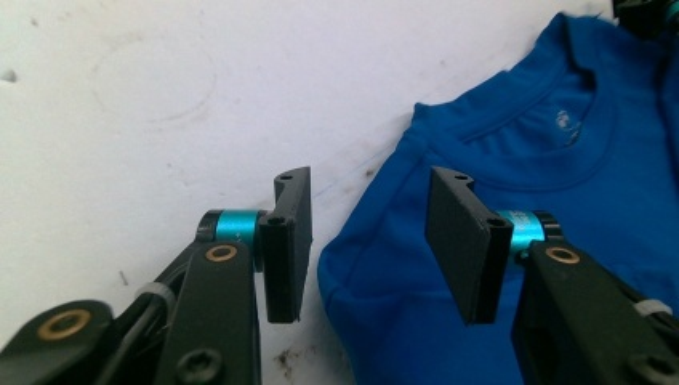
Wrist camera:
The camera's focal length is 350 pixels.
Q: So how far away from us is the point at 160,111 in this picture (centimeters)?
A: That's 14.4 cm.
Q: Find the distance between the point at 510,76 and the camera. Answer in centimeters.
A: 17.8 cm, roughly.
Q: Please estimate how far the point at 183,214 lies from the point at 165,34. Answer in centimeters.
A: I get 9.5 cm.
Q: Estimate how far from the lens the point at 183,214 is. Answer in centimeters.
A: That's 12.5 cm.
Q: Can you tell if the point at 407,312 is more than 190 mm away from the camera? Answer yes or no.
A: No
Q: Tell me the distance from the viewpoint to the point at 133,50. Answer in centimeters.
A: It's about 15.7 cm away.
